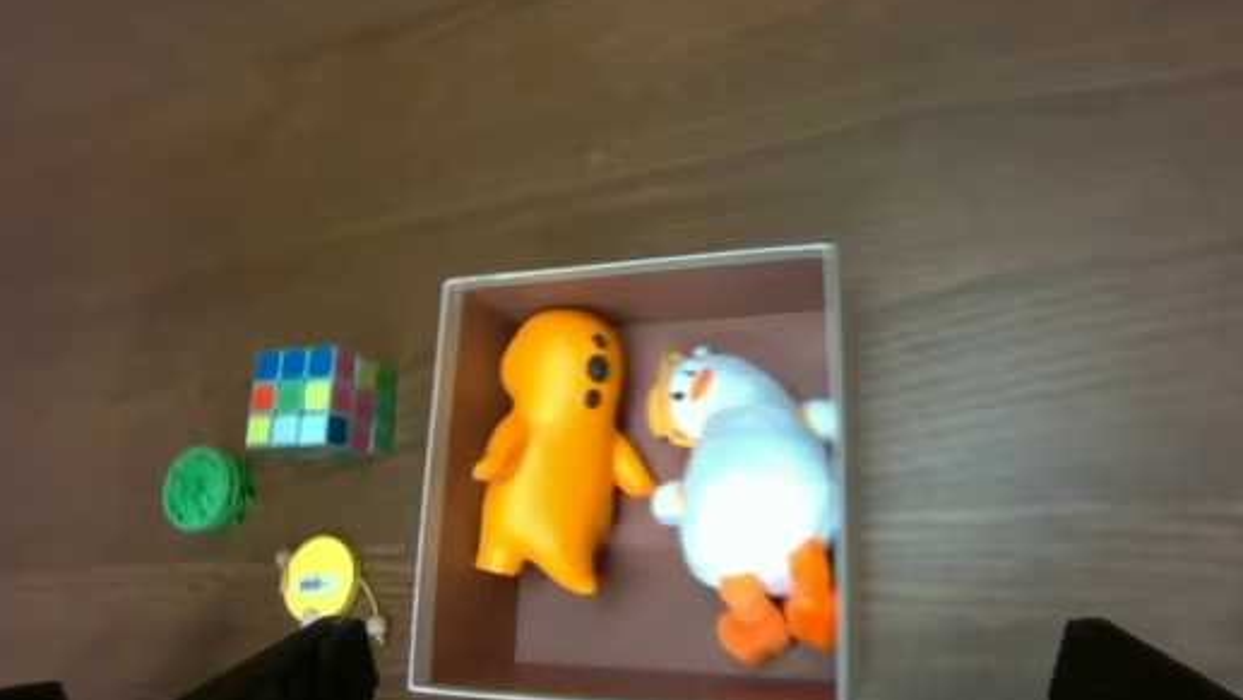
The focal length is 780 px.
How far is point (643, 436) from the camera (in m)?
0.43
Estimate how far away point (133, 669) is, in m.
0.50
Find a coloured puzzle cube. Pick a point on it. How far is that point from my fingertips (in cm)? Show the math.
Where the fingertips would meet: at (698, 663), depth: about 9.5 cm
Coloured puzzle cube: at (325, 393), depth: about 43.7 cm
Forward = object depth - fingertip depth = 43.7 - 9.5 = 34.2 cm
Right of the fingertips: about -21.0 cm
Down from the fingertips: about -2.6 cm
Total distance = sqrt(forward^2 + right^2 + down^2) = sqrt(34.2^2 + (-21.0)^2 + (-2.6)^2) = 40.2 cm
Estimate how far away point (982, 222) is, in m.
0.41
